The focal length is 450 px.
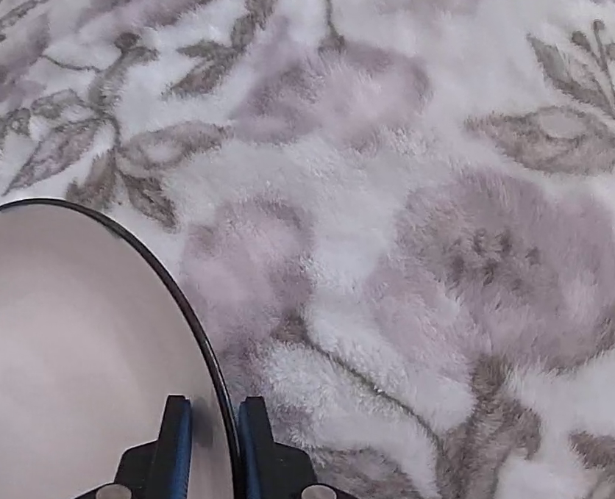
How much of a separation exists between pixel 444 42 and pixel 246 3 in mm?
80

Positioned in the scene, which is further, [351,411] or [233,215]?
[233,215]

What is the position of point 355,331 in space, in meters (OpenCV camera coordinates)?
(0.014, 0.022, 0.125)

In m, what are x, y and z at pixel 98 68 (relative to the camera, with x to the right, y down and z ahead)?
(-0.088, -0.084, 0.175)

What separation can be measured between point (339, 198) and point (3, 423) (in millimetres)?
155

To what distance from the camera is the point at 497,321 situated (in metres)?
0.116

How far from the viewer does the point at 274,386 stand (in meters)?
0.126

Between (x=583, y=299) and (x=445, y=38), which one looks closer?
(x=583, y=299)

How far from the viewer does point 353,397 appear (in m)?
0.120

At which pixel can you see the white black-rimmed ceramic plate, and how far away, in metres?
(54,397), 0.137 metres

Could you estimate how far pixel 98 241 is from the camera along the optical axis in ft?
0.408

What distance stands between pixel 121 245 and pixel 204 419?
54mm

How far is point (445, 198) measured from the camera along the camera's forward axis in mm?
128

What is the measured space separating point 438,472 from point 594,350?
56 millimetres

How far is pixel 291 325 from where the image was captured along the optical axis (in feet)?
0.423

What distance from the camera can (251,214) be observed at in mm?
140

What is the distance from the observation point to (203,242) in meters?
0.142

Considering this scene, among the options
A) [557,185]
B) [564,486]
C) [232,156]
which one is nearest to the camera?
[564,486]
